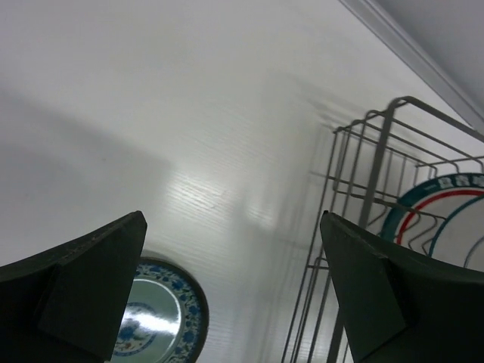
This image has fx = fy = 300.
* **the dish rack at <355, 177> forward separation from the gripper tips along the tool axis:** 7.1 inches
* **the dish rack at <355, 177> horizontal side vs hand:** Right
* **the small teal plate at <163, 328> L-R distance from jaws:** Left by 3.0 inches
